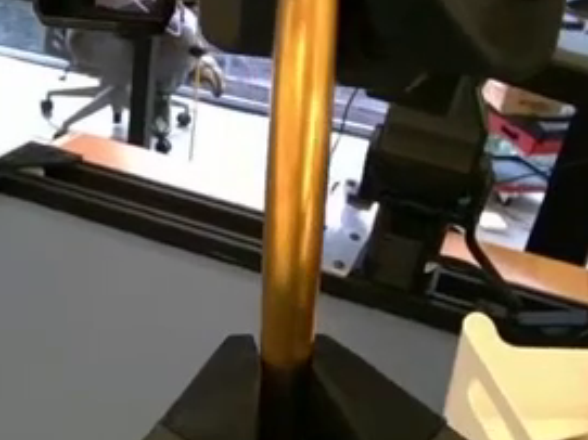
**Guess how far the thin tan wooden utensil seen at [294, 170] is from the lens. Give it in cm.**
About 9.3 centimetres

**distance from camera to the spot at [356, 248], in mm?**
About 605 millimetres

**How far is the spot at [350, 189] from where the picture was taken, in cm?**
About 69.9 centimetres

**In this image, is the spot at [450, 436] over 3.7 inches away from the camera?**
No

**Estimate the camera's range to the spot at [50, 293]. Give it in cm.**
About 50.2 centimetres

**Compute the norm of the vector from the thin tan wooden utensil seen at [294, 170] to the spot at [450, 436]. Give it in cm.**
About 3.8 centimetres

